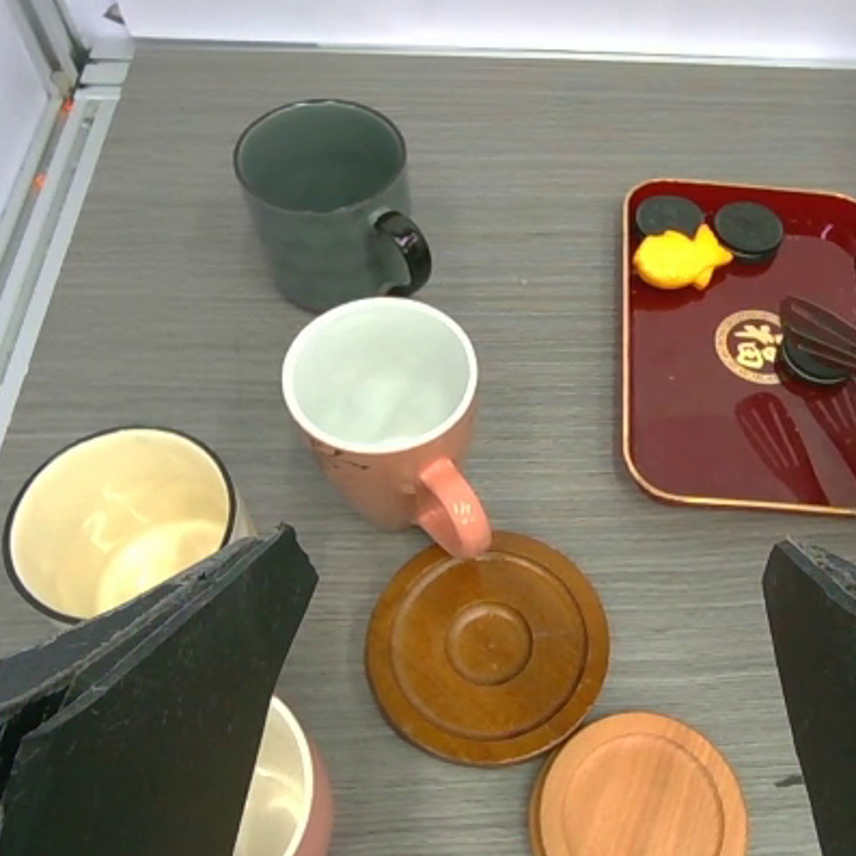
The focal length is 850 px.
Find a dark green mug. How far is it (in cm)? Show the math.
Location: (318, 162)
Edges: (253, 221), (408, 185)
Apparent size = sqrt((408 - 253)^2 + (221 - 185)^2) = 159 px
Actual size: about 8.3 cm
Distance from the camera = focal length * actual size / apparent size = 850 * 8.3 / 159 = 44.4 cm
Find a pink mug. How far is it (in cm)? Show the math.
Location: (380, 374)
Edges: (373, 297), (392, 529)
Apparent size = sqrt((392 - 373)^2 + (529 - 297)^2) = 233 px
Actual size: about 11.1 cm
Distance from the camera = focal length * actual size / apparent size = 850 * 11.1 / 233 = 40.5 cm
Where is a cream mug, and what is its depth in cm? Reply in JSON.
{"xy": [134, 503], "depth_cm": 37.6}
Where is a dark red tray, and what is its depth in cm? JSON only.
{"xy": [719, 432], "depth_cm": 47.1}
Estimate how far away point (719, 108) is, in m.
0.62
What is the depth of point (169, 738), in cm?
10.0
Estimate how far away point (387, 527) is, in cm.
41.8
